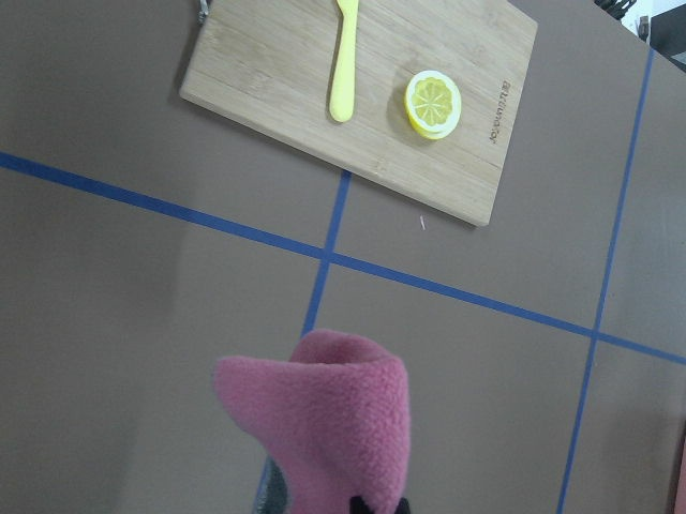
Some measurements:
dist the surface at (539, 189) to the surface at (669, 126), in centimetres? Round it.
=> The surface at (539, 189) and the surface at (669, 126) are 28 cm apart.
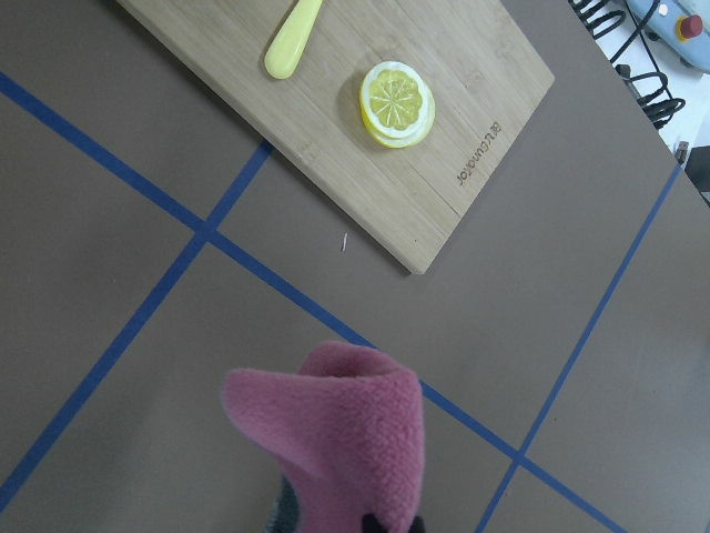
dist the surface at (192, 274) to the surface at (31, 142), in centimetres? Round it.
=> The surface at (192, 274) and the surface at (31, 142) are 13 cm apart.
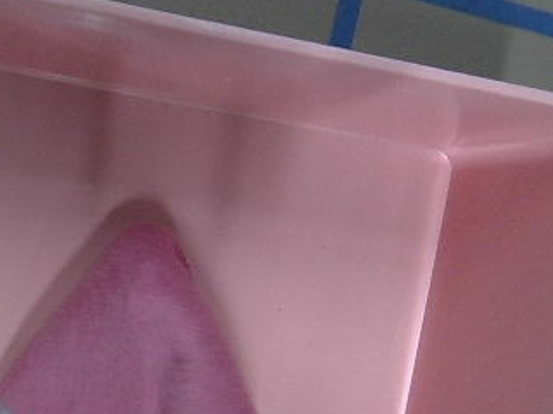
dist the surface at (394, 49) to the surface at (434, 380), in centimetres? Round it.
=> The surface at (394, 49) and the surface at (434, 380) are 15 cm apart.
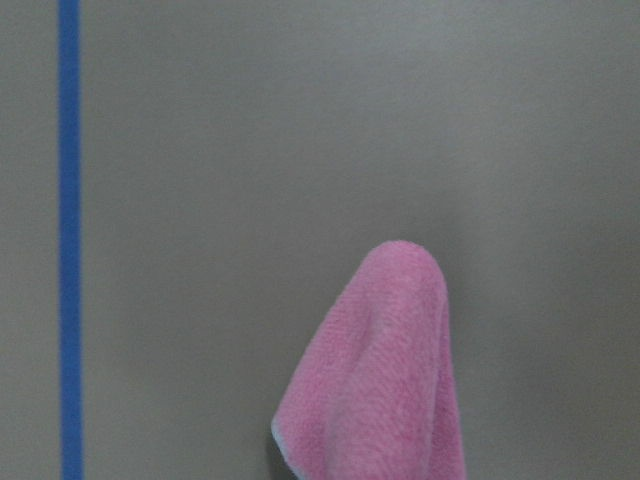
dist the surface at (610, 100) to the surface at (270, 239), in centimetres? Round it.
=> The surface at (610, 100) and the surface at (270, 239) are 16 cm apart.
